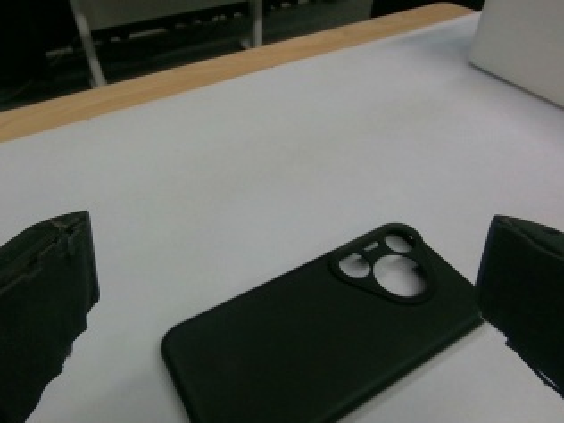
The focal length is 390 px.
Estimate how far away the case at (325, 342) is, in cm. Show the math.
Real size: about 7.4 cm
Endpoints: (291, 271), (357, 406)
Size in the image = sqrt((357 - 291)^2 + (406 - 271)^2) = 150 px
Depth = focal length * real size / size in the image = 390 * 7.4 / 150 = 19.2 cm
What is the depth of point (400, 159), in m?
0.305
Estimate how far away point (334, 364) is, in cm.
18.1
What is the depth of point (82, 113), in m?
0.388
